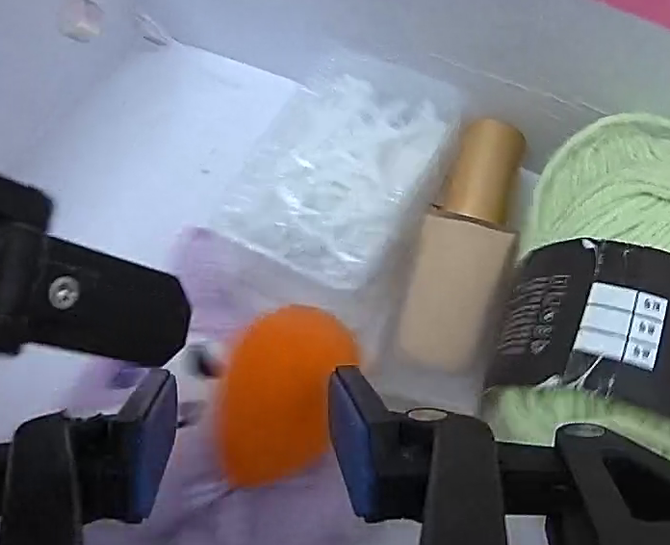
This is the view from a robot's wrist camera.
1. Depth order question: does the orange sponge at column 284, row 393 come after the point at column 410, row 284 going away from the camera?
No
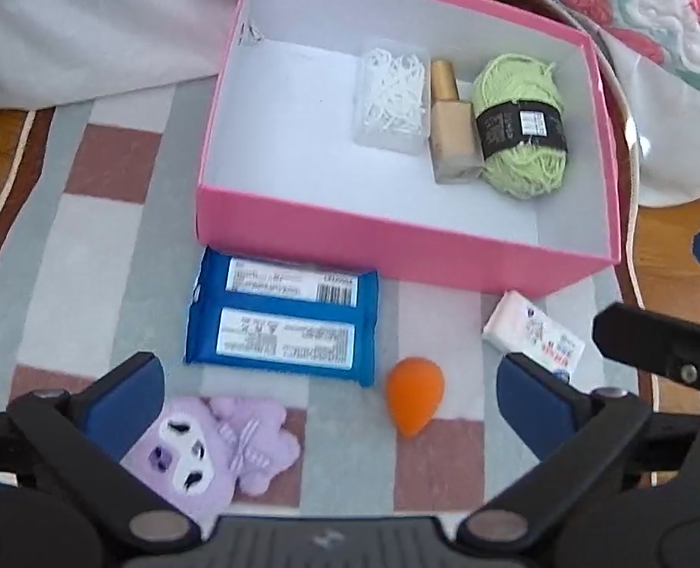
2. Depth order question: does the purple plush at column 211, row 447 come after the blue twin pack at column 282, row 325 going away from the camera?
No
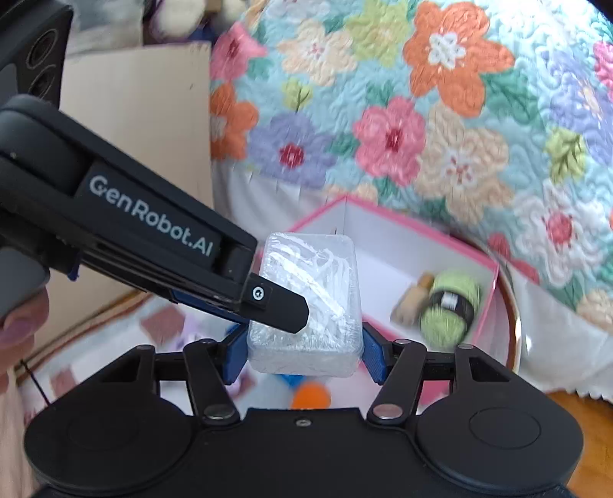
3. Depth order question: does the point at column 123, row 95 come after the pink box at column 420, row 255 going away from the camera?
No
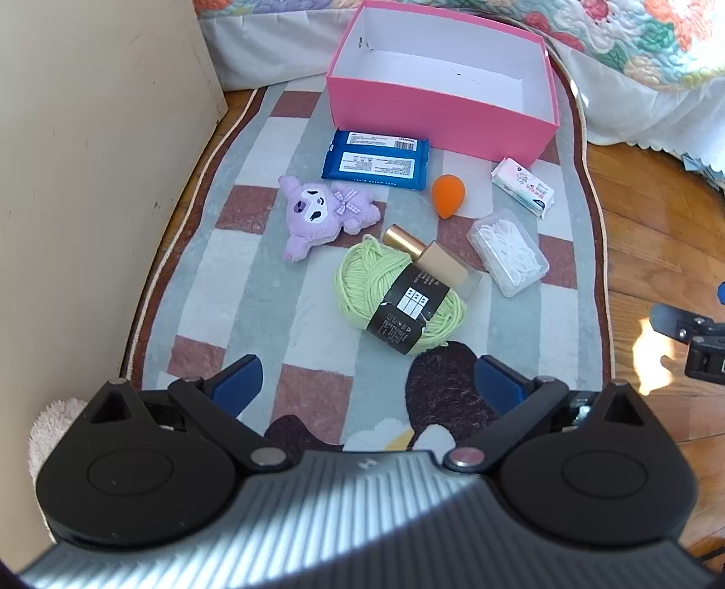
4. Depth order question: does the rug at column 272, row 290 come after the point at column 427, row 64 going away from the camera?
No
